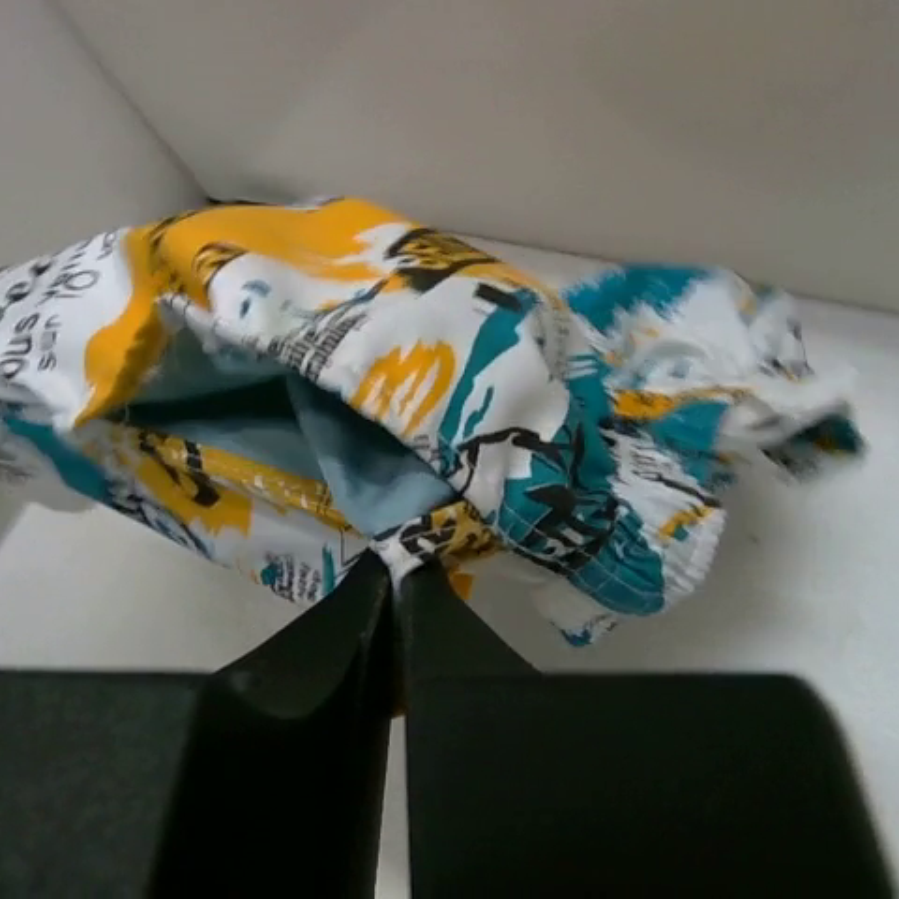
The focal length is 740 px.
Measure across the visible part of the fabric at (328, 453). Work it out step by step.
Actual size ≈ 9.6 cm
Edges: (300, 602), (377, 206)
Size in the image = √((377 - 300)² + (602 - 206)²) = 403 px
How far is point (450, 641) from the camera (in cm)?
8.8
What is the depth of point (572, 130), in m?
0.558
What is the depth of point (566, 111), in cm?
54.3
